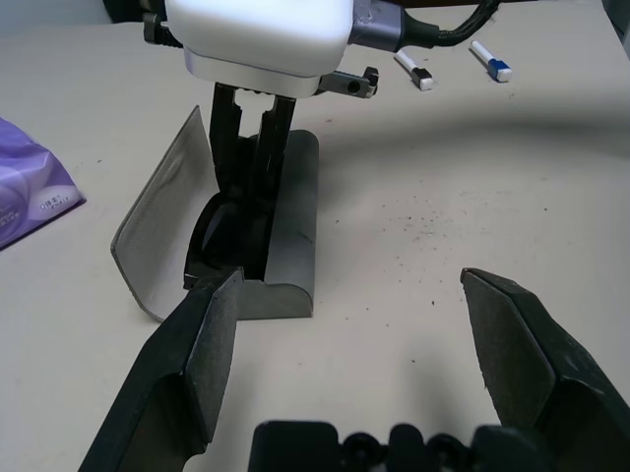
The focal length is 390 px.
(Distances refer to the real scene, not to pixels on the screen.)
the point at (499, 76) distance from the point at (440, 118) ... 9.2 cm.
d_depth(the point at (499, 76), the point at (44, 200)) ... 9.1 cm.
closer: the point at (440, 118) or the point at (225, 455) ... The point at (225, 455).
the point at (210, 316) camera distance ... 9.3 cm.
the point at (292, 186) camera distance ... 23.0 cm.
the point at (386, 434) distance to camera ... 14.3 cm.
